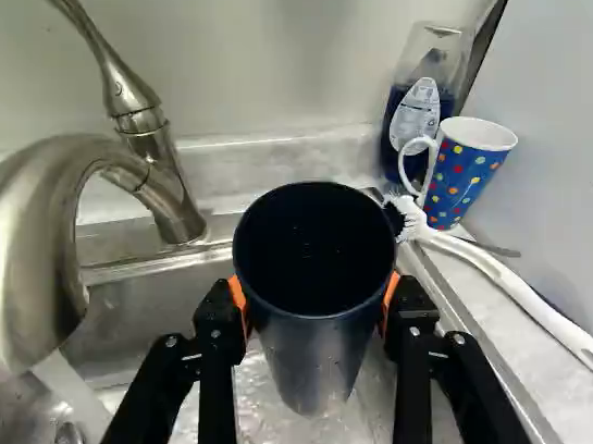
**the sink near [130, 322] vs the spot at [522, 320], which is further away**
sink near [130, 322]

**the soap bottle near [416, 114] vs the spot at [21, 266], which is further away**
soap bottle near [416, 114]

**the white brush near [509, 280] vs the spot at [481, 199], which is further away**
spot at [481, 199]

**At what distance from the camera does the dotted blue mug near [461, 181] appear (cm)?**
31.0

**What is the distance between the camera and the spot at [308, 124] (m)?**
0.406

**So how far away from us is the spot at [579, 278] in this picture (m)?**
0.249

